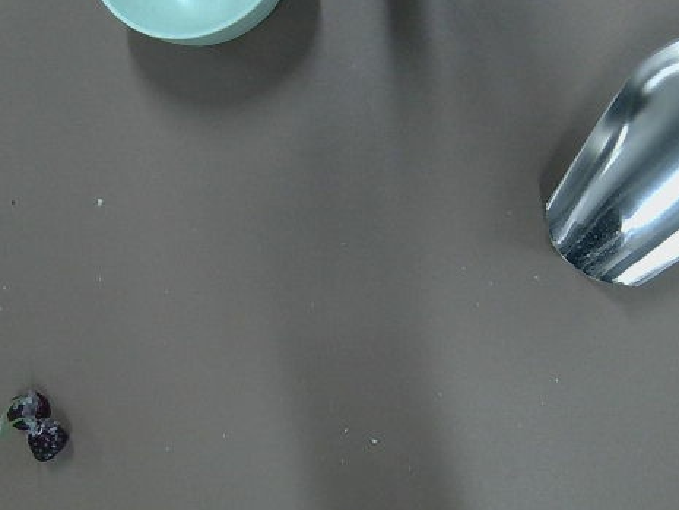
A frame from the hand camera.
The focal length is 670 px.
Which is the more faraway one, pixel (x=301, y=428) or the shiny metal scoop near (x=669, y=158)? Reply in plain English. My answer is pixel (x=301, y=428).
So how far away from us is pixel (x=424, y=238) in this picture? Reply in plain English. It's roughly 16.6 inches from the lens.
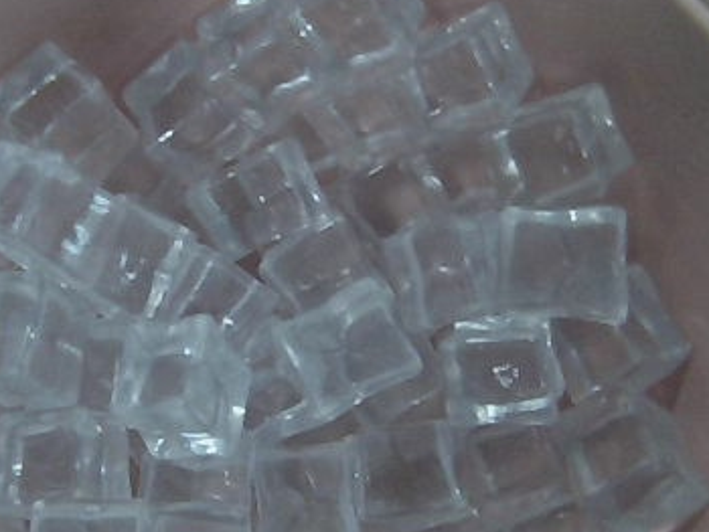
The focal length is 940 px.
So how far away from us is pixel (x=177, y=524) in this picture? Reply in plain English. It's roughly 7.5 inches from the lens.
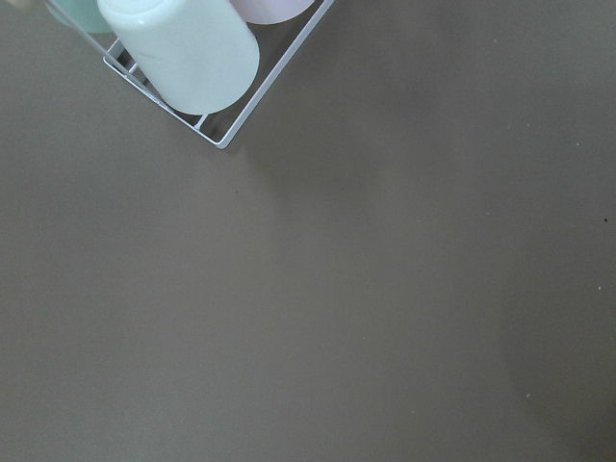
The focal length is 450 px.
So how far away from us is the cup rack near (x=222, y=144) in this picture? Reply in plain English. It's roughly 14.8 inches from the lens.
